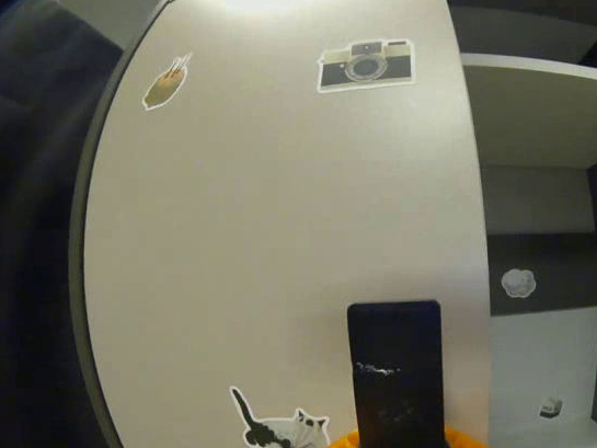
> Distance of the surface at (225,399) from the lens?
16.0 cm.
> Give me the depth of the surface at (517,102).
24.4 cm.
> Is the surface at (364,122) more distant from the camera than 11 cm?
Yes.
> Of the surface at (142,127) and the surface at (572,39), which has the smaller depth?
The surface at (142,127).
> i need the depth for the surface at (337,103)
16.6 cm.
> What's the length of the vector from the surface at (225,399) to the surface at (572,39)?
54.1 cm.
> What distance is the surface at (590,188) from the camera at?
36.1 cm.
